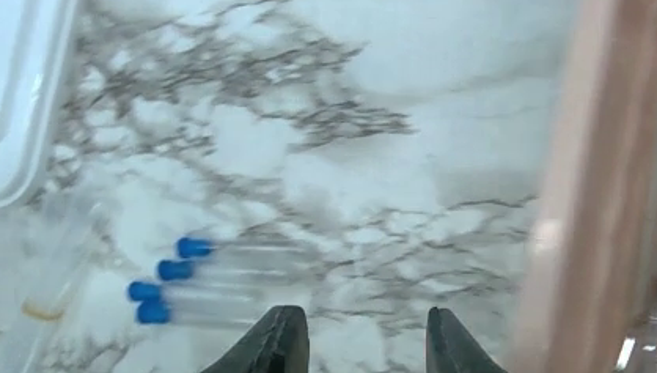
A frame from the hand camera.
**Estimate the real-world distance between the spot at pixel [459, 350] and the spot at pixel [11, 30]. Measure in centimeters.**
44.7 centimeters.

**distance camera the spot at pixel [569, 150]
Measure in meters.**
0.189 meters.

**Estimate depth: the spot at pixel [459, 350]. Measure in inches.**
4.3 inches.

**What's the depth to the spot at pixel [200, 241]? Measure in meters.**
0.398 meters.

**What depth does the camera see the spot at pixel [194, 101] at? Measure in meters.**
0.424 meters.

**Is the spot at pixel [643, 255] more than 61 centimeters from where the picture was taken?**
No.

